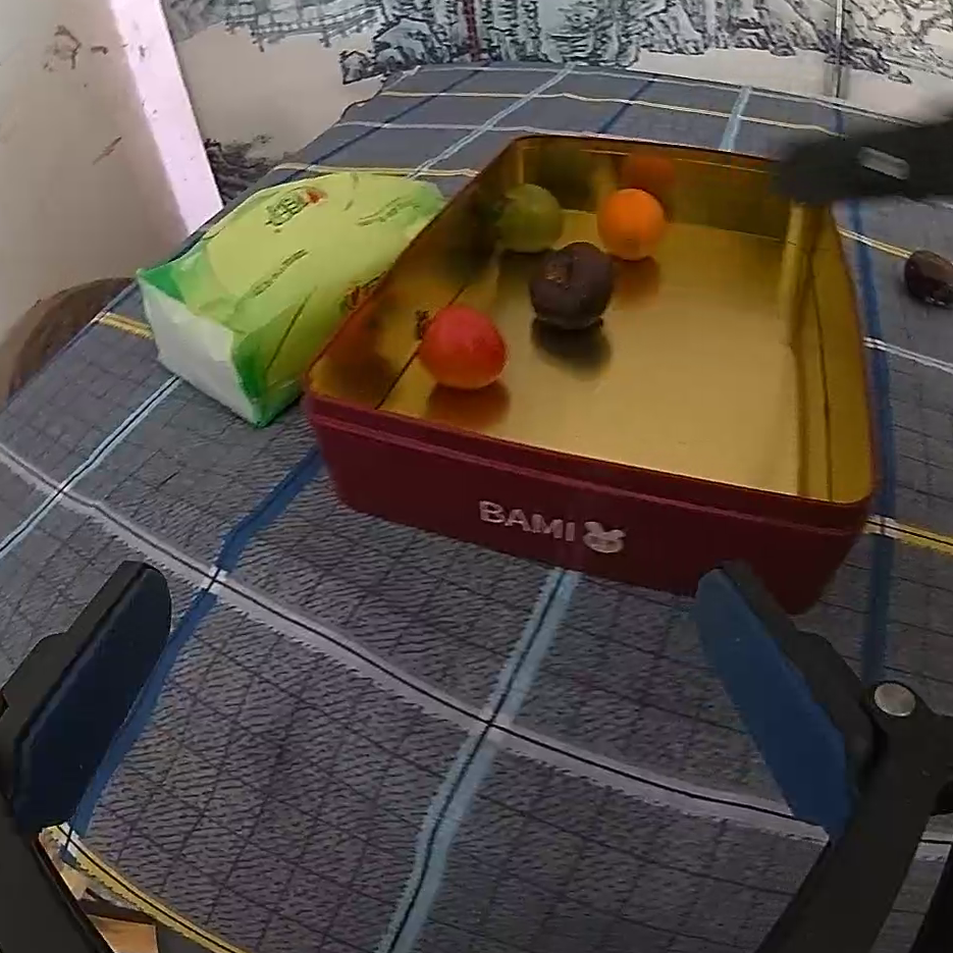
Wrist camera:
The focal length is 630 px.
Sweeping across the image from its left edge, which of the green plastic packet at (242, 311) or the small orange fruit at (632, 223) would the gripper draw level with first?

the green plastic packet

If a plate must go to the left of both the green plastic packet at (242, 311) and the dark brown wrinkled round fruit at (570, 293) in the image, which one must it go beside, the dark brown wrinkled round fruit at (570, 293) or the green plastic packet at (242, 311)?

the green plastic packet

